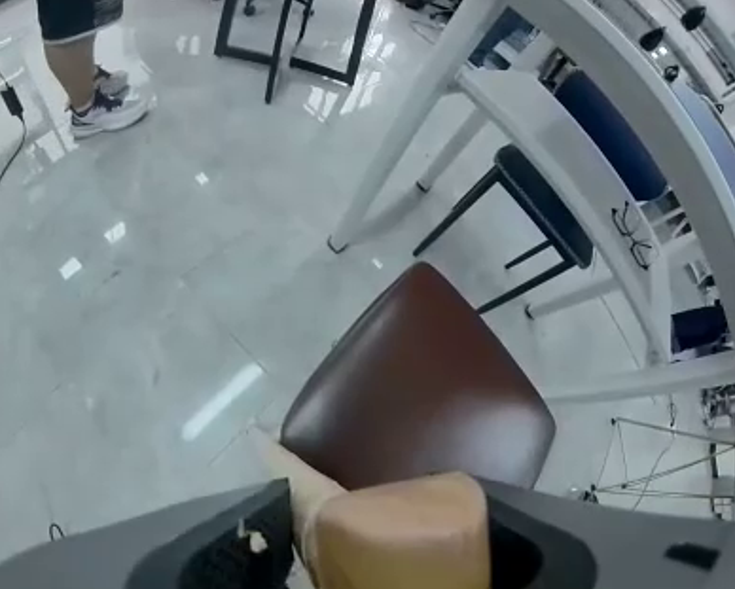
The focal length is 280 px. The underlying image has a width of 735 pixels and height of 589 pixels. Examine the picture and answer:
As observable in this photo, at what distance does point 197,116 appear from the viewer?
89.7cm

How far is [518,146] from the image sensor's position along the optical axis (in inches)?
17.47

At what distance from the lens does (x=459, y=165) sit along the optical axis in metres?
1.310

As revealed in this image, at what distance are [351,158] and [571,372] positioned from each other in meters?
1.313

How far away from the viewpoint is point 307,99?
3.663 ft

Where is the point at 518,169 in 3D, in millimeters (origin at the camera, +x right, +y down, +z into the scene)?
(383, -329, 676)

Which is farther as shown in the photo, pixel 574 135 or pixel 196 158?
pixel 196 158

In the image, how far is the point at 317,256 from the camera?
2.789 ft

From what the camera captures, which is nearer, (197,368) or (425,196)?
(197,368)

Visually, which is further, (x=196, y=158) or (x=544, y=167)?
(x=196, y=158)

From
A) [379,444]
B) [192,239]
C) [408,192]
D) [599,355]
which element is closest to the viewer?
[379,444]

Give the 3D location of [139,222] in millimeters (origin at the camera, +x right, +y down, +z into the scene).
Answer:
(-651, -228, 692)

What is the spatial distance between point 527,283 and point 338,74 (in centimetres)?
124.2

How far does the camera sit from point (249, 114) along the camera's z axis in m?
0.977

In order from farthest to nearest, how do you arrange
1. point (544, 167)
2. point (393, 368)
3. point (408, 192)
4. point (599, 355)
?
1. point (599, 355)
2. point (408, 192)
3. point (544, 167)
4. point (393, 368)

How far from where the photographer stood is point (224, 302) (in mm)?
702

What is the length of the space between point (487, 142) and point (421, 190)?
2.492 feet

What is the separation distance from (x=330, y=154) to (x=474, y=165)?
0.754 m

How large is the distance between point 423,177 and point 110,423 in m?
1.282

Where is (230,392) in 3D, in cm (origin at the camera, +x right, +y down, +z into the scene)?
(-33.6, 23.5, 62.5)

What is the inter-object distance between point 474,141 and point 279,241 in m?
1.263

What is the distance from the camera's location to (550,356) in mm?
1096

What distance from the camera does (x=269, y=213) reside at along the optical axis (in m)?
0.848
